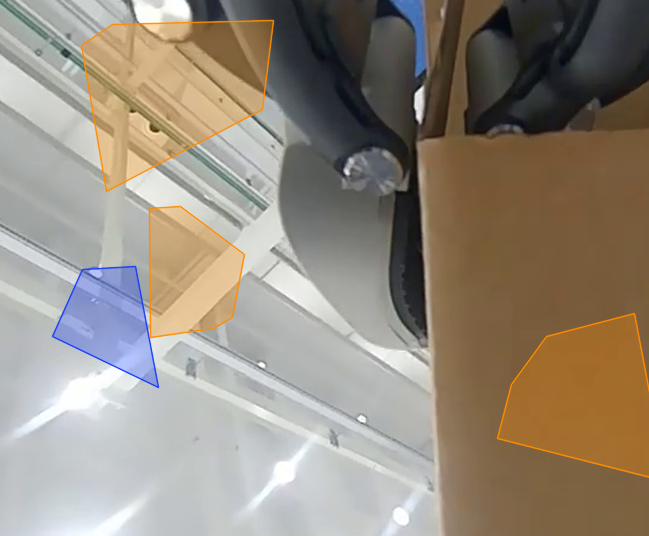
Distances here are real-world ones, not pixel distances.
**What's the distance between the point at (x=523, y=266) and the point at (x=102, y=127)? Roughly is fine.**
650 cm

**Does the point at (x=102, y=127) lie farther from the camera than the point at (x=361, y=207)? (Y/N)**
Y

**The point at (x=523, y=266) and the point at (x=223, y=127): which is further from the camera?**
the point at (x=223, y=127)

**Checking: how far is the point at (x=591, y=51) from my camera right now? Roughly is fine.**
7 cm

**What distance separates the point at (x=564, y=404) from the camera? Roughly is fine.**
8 cm

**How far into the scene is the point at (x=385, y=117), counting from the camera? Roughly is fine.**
9 cm

